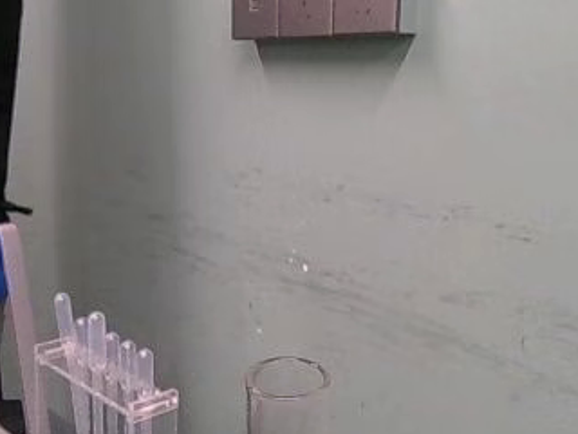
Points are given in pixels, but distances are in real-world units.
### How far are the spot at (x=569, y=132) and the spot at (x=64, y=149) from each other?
Approximately 102.1 cm.

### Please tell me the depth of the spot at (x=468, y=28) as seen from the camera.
That's 74.7 cm.

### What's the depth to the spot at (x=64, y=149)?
Roughly 141.1 cm from the viewpoint.

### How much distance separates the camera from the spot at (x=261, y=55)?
97.5 cm, roughly.

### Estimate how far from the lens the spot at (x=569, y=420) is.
The spot at (x=569, y=420) sits about 71.4 cm away.

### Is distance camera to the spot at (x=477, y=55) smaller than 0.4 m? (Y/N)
N

